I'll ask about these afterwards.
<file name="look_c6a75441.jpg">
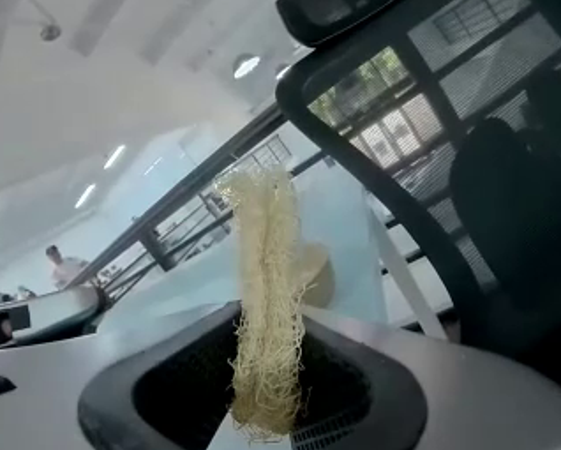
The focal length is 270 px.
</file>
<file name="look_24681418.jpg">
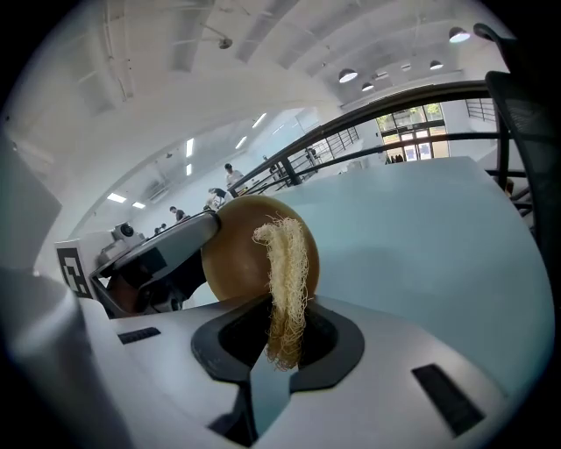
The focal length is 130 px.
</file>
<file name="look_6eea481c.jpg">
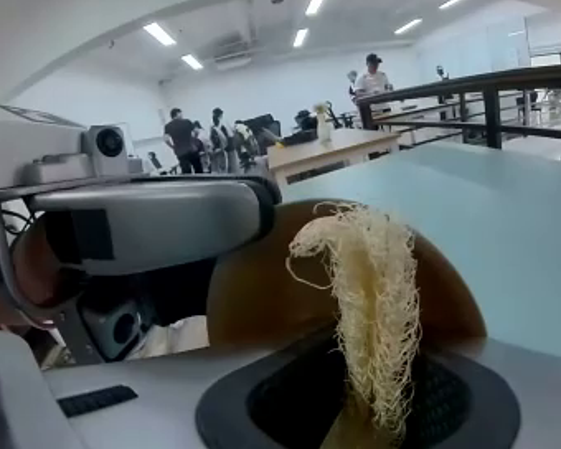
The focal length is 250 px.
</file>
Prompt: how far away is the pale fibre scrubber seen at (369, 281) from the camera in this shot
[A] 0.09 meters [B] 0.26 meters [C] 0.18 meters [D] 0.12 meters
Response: A

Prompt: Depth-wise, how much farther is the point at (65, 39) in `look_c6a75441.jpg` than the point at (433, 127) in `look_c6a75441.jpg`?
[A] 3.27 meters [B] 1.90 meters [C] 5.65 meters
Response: B

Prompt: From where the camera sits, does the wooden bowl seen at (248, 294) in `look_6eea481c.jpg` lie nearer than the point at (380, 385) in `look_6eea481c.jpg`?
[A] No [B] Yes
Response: A

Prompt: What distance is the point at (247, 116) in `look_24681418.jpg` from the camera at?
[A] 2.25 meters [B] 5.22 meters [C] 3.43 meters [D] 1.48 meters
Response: A

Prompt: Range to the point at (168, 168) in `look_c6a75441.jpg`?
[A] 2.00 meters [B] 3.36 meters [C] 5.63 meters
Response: C

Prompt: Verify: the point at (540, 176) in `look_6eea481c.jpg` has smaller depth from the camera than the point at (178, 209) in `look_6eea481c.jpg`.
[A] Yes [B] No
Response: B

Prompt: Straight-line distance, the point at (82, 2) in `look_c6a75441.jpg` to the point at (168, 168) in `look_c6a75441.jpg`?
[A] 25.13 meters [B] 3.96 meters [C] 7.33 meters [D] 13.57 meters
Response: B

